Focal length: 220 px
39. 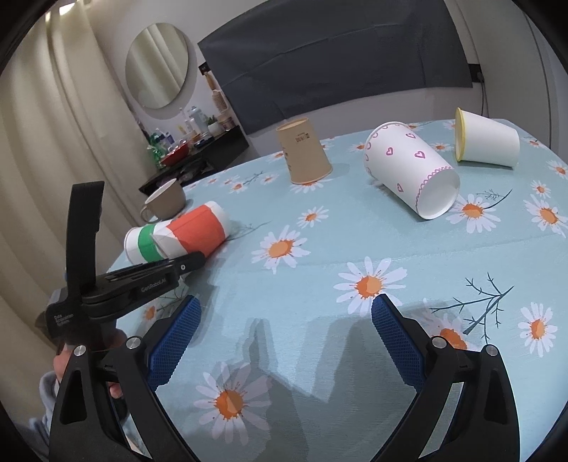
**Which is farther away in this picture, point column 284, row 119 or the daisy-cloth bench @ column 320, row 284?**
Point column 284, row 119 is further.

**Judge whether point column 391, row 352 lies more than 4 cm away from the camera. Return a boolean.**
True

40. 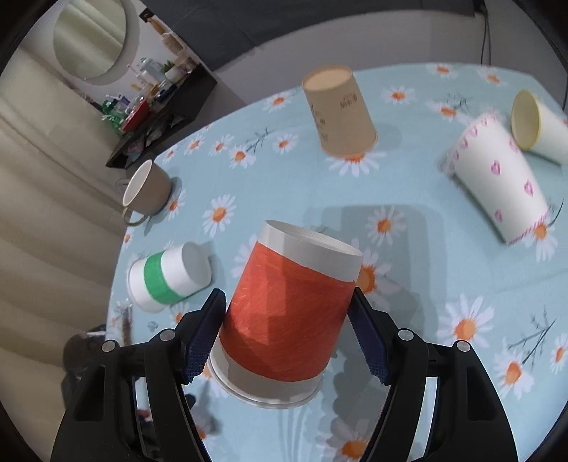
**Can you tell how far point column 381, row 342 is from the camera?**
Approximately 7.0 cm.

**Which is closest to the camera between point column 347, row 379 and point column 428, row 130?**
Point column 347, row 379 is nearer.

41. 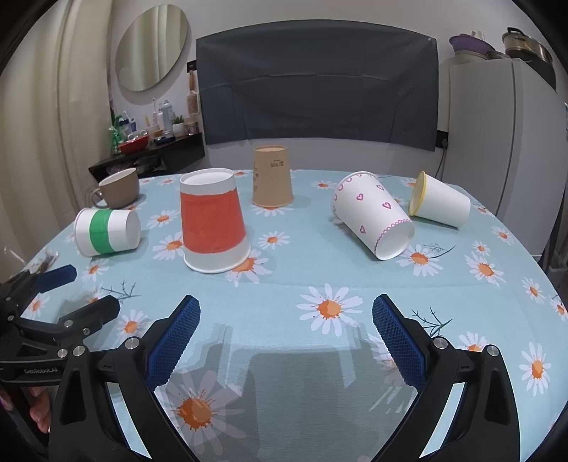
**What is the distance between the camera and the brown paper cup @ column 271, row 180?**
I'd estimate 31.8 cm.

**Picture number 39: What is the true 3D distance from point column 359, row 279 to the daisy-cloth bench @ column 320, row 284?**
Around 3.2 cm.

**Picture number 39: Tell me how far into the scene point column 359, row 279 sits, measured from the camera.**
Close to 15.8 cm.

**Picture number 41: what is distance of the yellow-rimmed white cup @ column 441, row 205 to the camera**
Around 25.1 cm.

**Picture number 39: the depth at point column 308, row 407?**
Roughly 10.0 cm.

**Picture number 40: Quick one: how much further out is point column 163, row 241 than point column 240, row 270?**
It's 9.5 cm deeper.

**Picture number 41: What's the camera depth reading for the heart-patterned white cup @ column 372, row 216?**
The heart-patterned white cup @ column 372, row 216 sits about 20.8 cm away.

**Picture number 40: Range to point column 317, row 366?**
Its depth is about 9.7 cm.

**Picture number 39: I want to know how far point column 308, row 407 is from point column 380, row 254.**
Around 12.8 cm, point to point.

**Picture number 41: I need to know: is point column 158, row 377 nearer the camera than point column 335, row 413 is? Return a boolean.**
True

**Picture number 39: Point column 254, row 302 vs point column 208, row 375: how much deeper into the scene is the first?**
About 4.4 cm further away.

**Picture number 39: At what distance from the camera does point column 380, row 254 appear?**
Approximately 16.8 cm.

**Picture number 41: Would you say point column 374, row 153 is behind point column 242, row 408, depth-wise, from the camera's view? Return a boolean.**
True

